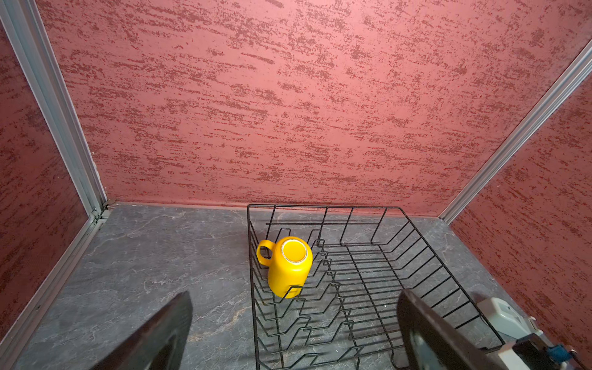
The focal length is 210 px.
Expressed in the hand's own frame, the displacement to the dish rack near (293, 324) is zero centimetres left, thirty-one centimetres down and seventeen centimetres forward.
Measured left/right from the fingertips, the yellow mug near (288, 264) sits one centimetre left.
